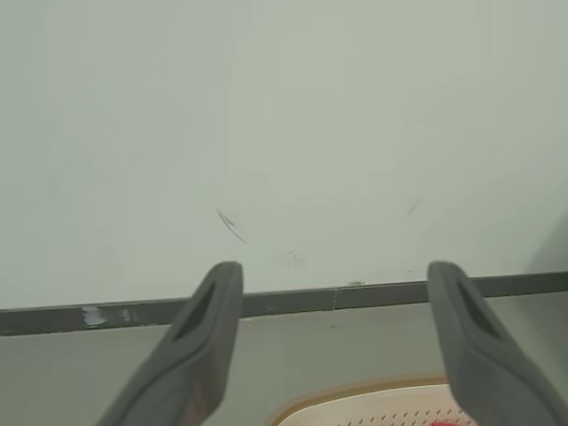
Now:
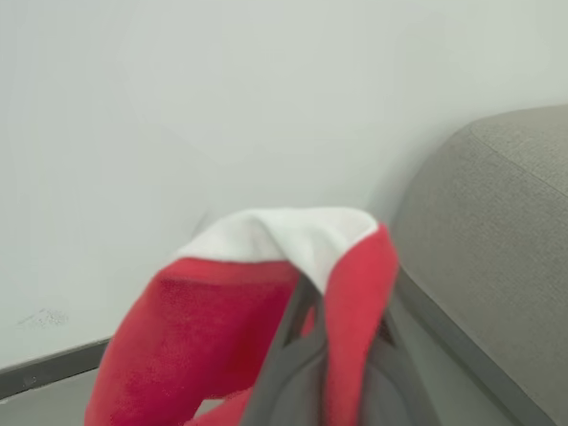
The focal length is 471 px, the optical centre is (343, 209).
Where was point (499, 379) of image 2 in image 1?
out of view
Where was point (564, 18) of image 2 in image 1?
out of view
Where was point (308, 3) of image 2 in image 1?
[534, 22]
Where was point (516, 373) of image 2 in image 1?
out of view
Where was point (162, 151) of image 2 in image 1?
[399, 137]
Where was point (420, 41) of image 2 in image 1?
out of view
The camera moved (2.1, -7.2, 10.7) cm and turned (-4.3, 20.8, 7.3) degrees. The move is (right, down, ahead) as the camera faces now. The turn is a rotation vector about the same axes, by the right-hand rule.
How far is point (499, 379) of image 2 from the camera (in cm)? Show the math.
Same point in image 1: out of view, so can't triangulate
Depth ≈ 61.7 cm
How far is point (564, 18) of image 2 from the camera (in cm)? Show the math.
Same point in image 1: out of view, so can't triangulate
Depth ≈ 66.9 cm
